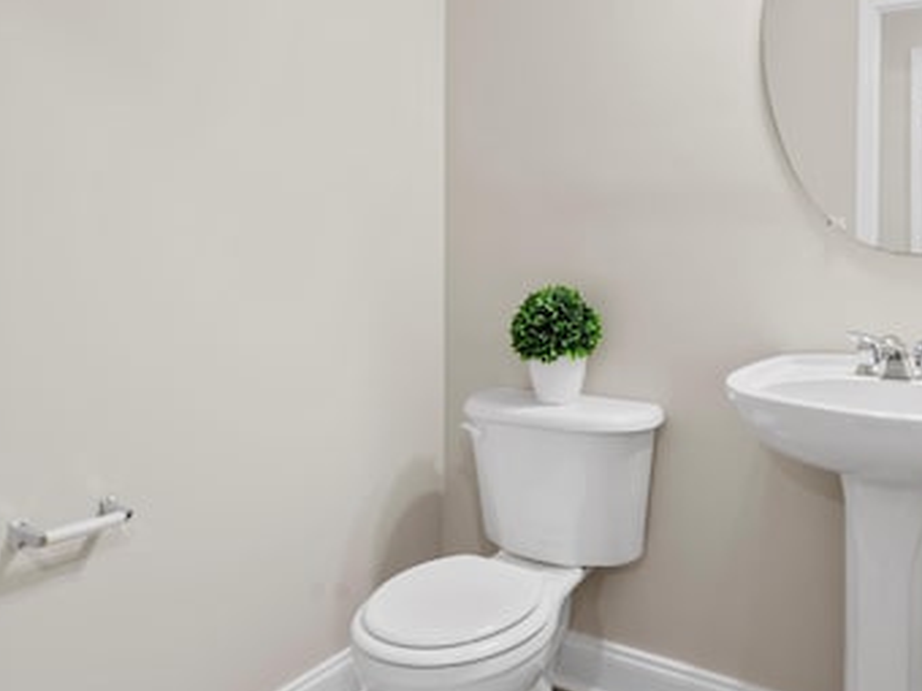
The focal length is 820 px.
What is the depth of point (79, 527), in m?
1.392
